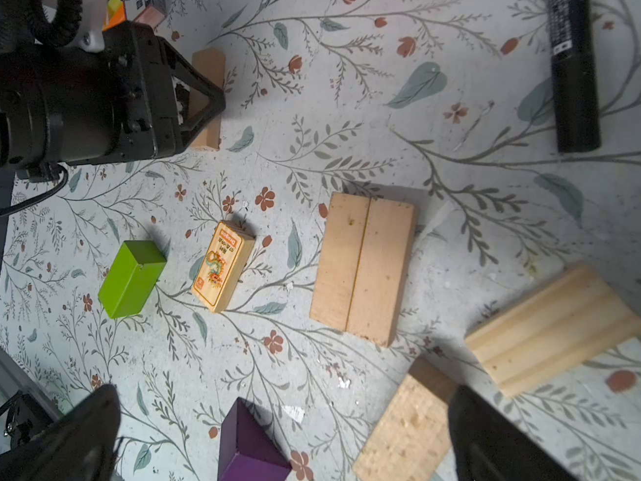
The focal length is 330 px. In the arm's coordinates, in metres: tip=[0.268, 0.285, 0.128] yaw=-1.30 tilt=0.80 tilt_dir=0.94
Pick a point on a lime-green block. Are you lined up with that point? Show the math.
Lime-green block: at (132, 279)
Going straight down, the gripper lands at: (382, 335)
Gap right in the image ≈ -0.208 m
Gap up in the image ≈ 0.024 m
Image right, in the arm's axes = (cos(yaw), sin(yaw)) = (cos(-1.30), sin(-1.30)) = (0.267, -0.964)
Image up, in the arm's axes = (-sin(yaw), cos(yaw)) = (0.964, 0.267)
Move = gap right · image right + gap up · image up = -0.208 · (0.267, -0.964) + 0.024 · (0.964, 0.267) = (-0.032, 0.207) m
Target = tip + move = (0.268, 0.285) + (-0.032, 0.207) = (0.236, 0.492) m
Distance to move = √((-0.032)² + 0.207²) = 0.209 m
Lined up (within 0.02 m)? 0.209 ≥ 0.02, so no
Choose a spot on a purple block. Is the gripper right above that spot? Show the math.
Purple block: at (250, 453)
Going straight down, the gripper lands at: (382, 335)
Gap right in the image ≈ -0.087 m
Gap up in the image ≈ -0.077 m
Image right, in the arm's axes = (cos(yaw), sin(yaw)) = (cos(-1.30), sin(-1.30)) = (0.267, -0.964)
Image up, in the arm's axes = (-sin(yaw), cos(yaw)) = (0.964, 0.267)
Move = gap right · image right + gap up · image up = -0.087 · (0.267, -0.964) + (-0.077) · (0.964, 0.267) = (-0.097, 0.063) m
Target = tip + move = (0.268, 0.285) + (-0.097, 0.063) = (0.171, 0.348) m
Distance to move = √((-0.097)² + 0.063²) = 0.116 m
Lined up (within 0.02 m)? 0.116 ≥ 0.02, so no
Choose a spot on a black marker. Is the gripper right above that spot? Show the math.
Black marker: at (572, 55)
Going straight down, the gripper lands at: (382, 335)
Gap right in the image ≈ 0.090 m
Gap up in the image ≈ 0.121 m
Image right, in the arm's axes = (cos(yaw), sin(yaw)) = (cos(-1.30), sin(-1.30)) = (0.267, -0.964)
Image up, in the arm's axes = (-sin(yaw), cos(yaw)) = (0.964, 0.267)
Move = gap right · image right + gap up · image up = 0.090 · (0.267, -0.964) + 0.121 · (0.964, 0.267) = (0.141, -0.054) m
Target = tip + move = (0.268, 0.285) + (0.141, -0.054) = (0.409, 0.231) m
Distance to move = √(0.141² + (-0.054)²) = 0.151 m
Lined up (within 0.02 m)? 0.151 ≥ 0.02, so no
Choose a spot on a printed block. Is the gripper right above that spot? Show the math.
Printed block: at (222, 265)
Going straight down, the gripper lands at: (382, 335)
Gap right in the image ≈ -0.117 m
Gap up in the image ≈ 0.036 m
Image right, in the arm's axes = (cos(yaw), sin(yaw)) = (cos(-1.30), sin(-1.30)) = (0.267, -0.964)
Image up, in the arm's axes = (-sin(yaw), cos(yaw)) = (0.964, 0.267)
Move = gap right · image right + gap up · image up = -0.117 · (0.267, -0.964) + 0.036 · (0.964, 0.267) = (0.003, 0.122) m
Target = tip + move = (0.268, 0.285) + (0.003, 0.122) = (0.271, 0.407) m
Distance to move = √(0.003² + 0.122²) = 0.122 m
Lined up (within 0.02 m)? 0.122 ≥ 0.02, so no
